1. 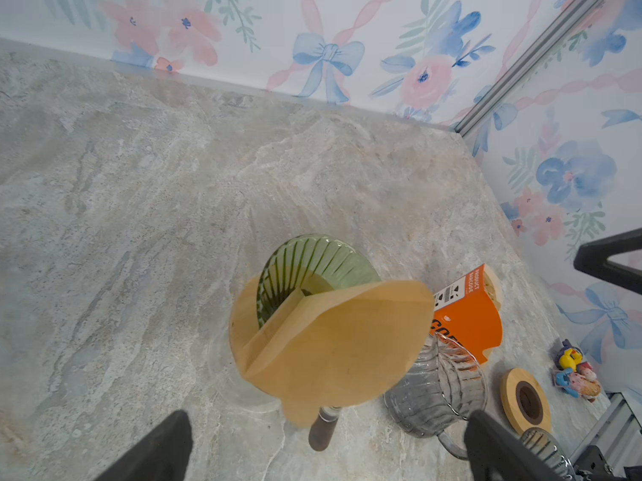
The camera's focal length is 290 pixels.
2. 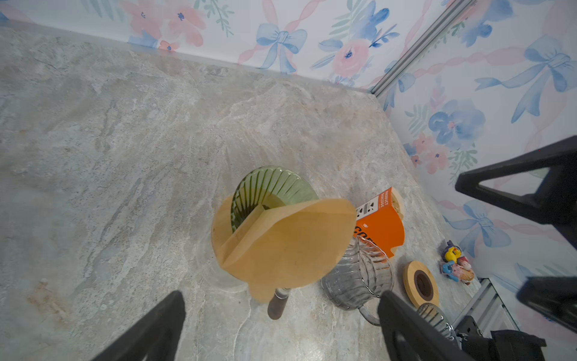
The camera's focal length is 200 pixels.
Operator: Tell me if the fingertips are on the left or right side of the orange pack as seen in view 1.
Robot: Left.
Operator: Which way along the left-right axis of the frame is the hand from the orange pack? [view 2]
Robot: Left.
